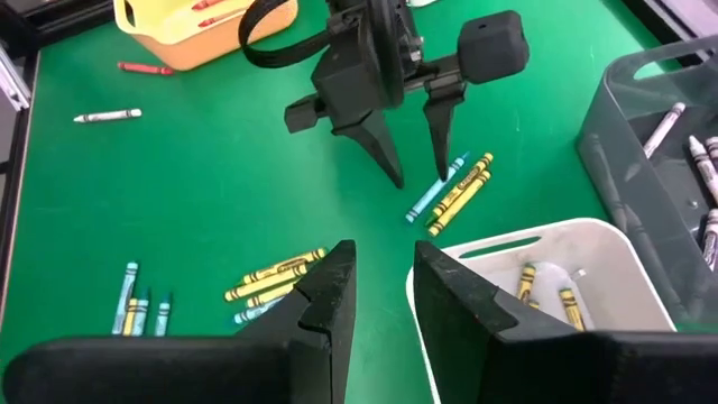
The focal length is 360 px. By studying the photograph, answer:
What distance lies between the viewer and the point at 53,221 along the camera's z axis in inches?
15.82

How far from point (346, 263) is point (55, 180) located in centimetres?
49.1

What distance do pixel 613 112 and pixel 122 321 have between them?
44.2cm

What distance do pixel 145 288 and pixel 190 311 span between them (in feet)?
0.18

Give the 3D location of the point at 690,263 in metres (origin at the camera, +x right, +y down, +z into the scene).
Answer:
(0.202, 0.039, 0.218)

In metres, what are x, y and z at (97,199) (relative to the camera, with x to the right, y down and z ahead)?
(-0.291, 0.000, 0.403)

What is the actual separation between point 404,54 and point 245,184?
0.22 meters

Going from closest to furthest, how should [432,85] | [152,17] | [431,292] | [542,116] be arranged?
[431,292]
[432,85]
[542,116]
[152,17]

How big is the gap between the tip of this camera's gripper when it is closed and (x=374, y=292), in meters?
0.21

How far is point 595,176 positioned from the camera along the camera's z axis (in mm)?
305

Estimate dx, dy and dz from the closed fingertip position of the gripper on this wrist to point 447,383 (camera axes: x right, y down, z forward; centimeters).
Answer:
(0.9, 2.2, -2.9)

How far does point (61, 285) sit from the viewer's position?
0.37 m

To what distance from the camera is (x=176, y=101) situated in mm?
442

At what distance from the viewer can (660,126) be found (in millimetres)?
311

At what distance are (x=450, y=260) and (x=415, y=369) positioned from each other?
224 millimetres

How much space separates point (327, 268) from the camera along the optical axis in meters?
0.08

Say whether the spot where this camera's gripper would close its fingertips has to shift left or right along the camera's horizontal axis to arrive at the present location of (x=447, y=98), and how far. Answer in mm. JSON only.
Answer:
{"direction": "right", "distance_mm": 53}

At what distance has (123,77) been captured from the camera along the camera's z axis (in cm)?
47.7

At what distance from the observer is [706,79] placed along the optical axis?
29.6 centimetres

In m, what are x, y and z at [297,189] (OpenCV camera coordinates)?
(-0.059, -0.010, 0.363)

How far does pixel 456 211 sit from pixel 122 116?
1.344 ft

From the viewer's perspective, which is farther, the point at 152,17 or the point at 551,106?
the point at 152,17

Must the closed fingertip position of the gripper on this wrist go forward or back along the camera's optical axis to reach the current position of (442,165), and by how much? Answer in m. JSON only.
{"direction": "forward", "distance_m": 0.181}

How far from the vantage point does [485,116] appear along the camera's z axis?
359mm

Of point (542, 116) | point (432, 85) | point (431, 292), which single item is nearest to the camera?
point (431, 292)

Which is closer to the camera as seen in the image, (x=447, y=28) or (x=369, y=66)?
(x=369, y=66)

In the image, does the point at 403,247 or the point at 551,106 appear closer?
the point at 403,247
